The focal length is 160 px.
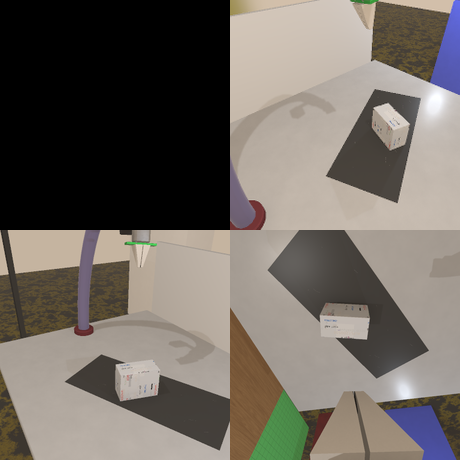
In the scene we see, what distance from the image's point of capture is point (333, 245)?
38.6cm

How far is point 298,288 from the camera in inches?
17.63

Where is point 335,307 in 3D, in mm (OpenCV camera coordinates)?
(-25, -104, 434)

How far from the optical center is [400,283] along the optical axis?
0.42 meters

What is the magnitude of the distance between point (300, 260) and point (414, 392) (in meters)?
0.63

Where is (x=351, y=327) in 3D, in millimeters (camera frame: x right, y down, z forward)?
(17, -45, 396)

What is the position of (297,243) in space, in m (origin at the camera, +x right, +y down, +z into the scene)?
(-0.117, -0.250, 0.389)

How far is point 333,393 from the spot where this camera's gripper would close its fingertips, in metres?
0.59

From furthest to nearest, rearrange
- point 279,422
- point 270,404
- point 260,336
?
1. point 279,422
2. point 270,404
3. point 260,336

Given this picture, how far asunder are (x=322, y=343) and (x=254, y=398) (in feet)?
1.50

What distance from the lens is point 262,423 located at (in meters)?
0.74

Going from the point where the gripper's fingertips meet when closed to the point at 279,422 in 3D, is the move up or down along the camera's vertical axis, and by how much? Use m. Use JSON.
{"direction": "down", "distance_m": 0.693}

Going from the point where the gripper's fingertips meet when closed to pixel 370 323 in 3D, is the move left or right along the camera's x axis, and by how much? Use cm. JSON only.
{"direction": "right", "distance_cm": 7.5}

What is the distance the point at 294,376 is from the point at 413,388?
48.4 centimetres

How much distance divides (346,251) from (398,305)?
20.2 centimetres

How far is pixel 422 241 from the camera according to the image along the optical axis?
372 millimetres

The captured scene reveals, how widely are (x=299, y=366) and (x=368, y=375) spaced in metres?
0.27

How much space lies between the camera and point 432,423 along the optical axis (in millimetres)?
1491

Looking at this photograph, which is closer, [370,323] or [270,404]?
[370,323]

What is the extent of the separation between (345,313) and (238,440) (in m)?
0.65

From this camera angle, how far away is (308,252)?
398mm

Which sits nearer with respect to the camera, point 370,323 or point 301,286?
point 301,286

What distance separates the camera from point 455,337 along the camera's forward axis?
505 millimetres

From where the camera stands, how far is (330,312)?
400mm

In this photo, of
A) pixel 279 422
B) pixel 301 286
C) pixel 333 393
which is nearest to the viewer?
pixel 301 286

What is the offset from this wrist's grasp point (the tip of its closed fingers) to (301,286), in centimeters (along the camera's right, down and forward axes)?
(-13.0, -20.4, 32.3)
